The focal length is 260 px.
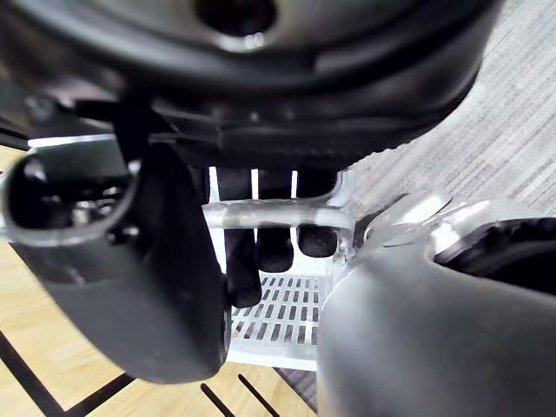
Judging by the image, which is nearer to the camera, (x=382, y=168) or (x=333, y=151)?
(x=333, y=151)

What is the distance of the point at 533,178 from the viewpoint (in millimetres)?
554

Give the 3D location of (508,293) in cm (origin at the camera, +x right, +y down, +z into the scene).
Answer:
(9.7, 3.5, 11.2)

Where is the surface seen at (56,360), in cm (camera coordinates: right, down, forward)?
(-24.5, 16.1, 27.9)

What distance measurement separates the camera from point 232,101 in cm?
4.6

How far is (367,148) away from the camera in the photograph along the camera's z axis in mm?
63

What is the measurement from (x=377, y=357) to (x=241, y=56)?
0.296 ft

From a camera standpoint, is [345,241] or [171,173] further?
[345,241]

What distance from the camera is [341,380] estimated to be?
0.087 meters

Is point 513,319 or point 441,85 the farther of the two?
point 513,319

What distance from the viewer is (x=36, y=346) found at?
27.6 centimetres

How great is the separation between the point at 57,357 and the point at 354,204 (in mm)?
602

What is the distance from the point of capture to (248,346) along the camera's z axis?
0.818 ft

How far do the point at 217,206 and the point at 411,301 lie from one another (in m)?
0.078

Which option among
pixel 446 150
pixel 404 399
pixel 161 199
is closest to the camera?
pixel 161 199

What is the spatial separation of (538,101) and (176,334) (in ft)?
2.562

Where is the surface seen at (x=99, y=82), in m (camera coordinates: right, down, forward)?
(-0.029, -0.021, 0.042)

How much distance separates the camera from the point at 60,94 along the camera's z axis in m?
0.042

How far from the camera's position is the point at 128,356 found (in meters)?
0.065

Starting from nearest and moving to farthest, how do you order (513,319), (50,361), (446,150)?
(513,319) → (50,361) → (446,150)

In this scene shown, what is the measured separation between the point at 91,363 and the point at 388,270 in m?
0.359

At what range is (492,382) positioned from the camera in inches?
3.34
